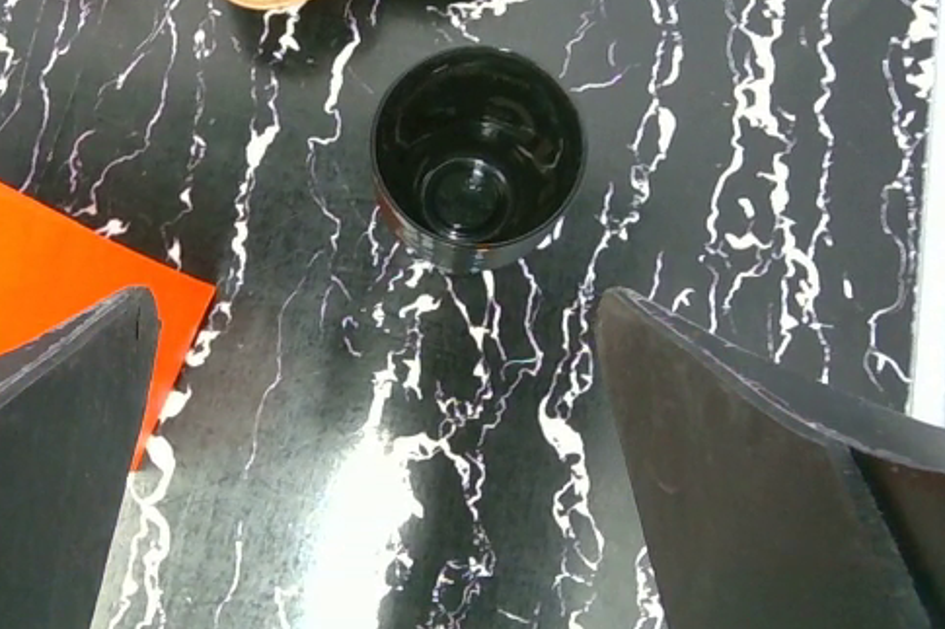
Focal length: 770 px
Prompt: Distance from the end of the fingers to the small black takeout coffee cup at <478, 133>, please. [centimeters]
Response: Approx. 24.2 cm.

